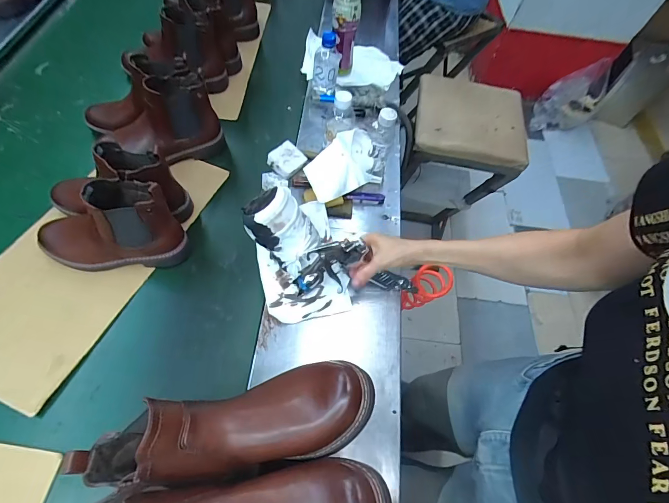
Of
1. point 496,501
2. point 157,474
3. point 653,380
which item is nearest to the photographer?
point 653,380

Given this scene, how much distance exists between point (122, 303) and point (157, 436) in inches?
14.44

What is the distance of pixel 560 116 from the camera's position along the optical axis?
2.185 m

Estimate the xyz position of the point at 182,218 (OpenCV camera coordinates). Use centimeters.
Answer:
(-29.6, -6.5, 65.9)

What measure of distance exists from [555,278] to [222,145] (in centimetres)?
68.4

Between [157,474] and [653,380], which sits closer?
[653,380]

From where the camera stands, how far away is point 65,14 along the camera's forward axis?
0.971 m

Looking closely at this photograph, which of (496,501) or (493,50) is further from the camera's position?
(493,50)

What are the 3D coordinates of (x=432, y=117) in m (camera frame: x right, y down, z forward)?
(0.293, -0.405, 1.037)

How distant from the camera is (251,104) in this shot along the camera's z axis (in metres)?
0.873

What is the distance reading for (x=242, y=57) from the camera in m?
0.909

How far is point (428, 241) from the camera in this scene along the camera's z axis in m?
0.530

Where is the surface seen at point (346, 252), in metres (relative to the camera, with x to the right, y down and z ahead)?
(0.018, 0.001, 0.542)

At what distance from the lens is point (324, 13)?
3.306 feet

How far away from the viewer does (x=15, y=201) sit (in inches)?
25.53

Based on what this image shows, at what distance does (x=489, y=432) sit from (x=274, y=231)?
0.384 m

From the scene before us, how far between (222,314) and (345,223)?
0.280 meters

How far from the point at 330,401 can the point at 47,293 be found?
53.1 cm

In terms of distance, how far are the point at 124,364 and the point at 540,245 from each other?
2.028 feet

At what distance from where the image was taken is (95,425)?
0.487m

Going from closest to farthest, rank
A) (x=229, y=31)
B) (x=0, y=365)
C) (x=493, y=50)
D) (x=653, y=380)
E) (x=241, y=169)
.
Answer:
(x=653, y=380)
(x=0, y=365)
(x=241, y=169)
(x=229, y=31)
(x=493, y=50)

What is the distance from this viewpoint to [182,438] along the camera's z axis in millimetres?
294

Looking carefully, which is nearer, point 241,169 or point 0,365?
point 0,365
